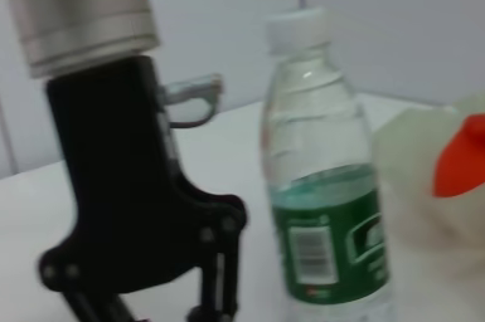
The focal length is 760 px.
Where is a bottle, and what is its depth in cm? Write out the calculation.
Location: (316, 133)
Opposite edges: (269, 187), (375, 172)
Apparent size = sqrt((375 - 269)^2 + (187 - 172)^2) = 107 px
True size: about 5.5 cm
Depth = focal length * true size / apparent size = 760 * 5.5 / 107 = 39.1 cm
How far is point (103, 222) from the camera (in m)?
0.31
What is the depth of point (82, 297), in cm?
32.6
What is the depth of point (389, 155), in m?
0.57
